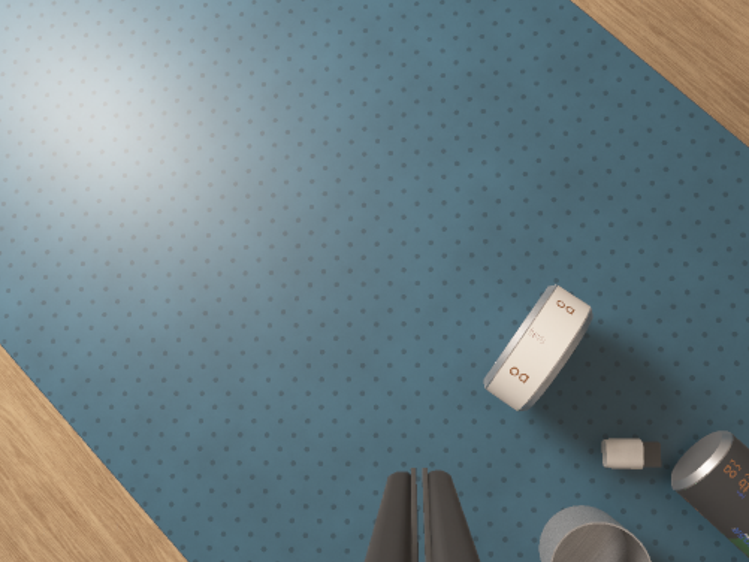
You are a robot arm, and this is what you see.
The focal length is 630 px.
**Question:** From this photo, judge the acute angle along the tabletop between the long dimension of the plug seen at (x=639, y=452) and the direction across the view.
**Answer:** 1 degree

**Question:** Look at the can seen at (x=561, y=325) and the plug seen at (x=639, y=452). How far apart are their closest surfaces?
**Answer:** 58 mm

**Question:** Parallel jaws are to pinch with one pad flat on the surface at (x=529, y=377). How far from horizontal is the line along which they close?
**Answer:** 58 degrees

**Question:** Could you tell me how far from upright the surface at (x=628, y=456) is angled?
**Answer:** 88 degrees

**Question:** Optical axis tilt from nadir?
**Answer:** 14 degrees

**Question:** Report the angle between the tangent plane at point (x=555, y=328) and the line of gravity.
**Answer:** 74 degrees

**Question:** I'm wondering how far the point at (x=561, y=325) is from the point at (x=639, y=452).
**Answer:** 120 mm

